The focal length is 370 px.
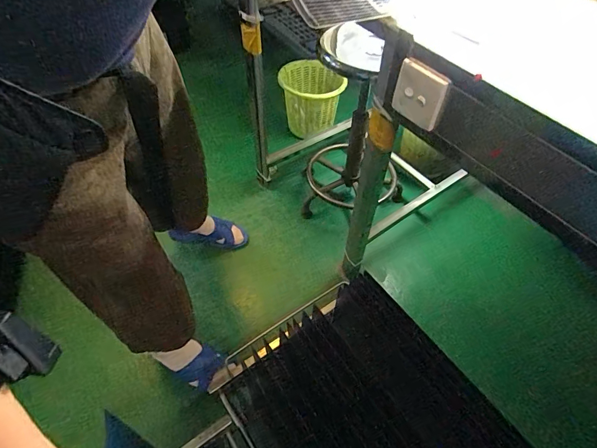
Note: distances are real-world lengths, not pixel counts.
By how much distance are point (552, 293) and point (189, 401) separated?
1.06 m

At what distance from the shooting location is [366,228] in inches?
37.78

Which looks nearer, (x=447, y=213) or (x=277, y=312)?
(x=277, y=312)

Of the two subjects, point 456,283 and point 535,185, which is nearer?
point 535,185

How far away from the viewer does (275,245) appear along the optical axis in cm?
132.9

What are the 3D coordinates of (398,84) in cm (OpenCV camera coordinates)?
(17.0, -23.7, 61.7)

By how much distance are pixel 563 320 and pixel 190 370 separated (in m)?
1.02

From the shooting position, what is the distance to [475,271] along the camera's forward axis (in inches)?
50.13

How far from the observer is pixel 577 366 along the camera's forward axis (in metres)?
0.95

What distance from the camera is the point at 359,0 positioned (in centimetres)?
63.6

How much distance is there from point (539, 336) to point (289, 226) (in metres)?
0.88

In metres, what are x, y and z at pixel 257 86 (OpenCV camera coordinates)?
(-0.122, -0.417, 1.137)

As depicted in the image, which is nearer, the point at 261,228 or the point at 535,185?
the point at 535,185

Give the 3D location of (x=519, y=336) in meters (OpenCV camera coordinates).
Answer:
(0.698, 0.355, 1.117)

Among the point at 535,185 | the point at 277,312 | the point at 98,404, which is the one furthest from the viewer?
the point at 277,312

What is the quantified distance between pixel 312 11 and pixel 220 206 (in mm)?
898

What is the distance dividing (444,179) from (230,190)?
0.80 m

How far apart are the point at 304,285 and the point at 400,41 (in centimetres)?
81.0

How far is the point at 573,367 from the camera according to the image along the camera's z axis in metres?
0.97

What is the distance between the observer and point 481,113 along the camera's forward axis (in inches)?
20.64

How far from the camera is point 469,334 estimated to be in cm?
126.9

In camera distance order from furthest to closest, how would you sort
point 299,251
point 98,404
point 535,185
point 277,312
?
point 299,251 > point 277,312 > point 98,404 > point 535,185

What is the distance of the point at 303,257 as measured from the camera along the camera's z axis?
1285mm
